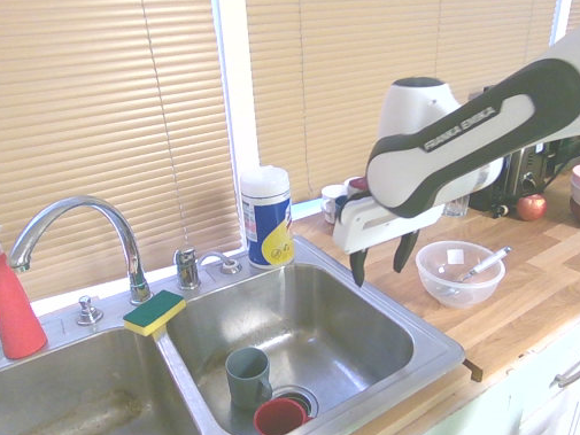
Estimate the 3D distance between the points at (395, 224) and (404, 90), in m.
0.220
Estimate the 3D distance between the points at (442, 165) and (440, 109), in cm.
13.6
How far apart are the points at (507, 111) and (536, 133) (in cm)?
3.2
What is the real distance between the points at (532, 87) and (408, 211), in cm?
18.9
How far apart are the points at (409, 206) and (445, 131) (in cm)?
9.8
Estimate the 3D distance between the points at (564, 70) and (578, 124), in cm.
4.8
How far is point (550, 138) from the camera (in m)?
0.406
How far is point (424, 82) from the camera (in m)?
0.599
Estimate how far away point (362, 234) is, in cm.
68.6
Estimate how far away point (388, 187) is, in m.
0.522
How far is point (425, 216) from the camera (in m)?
0.742
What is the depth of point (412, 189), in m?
0.503
